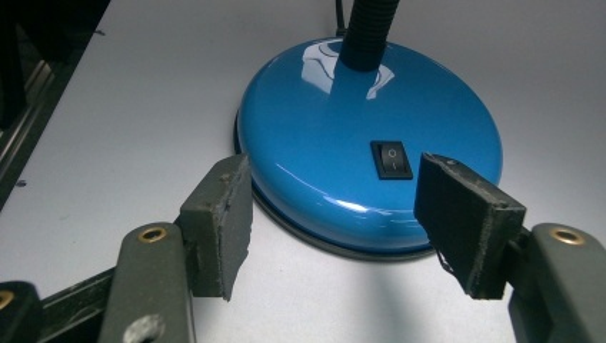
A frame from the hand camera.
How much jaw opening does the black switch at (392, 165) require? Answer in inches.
Maybe 0.6 inches.
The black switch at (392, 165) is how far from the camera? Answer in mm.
Maybe 135 millimetres.
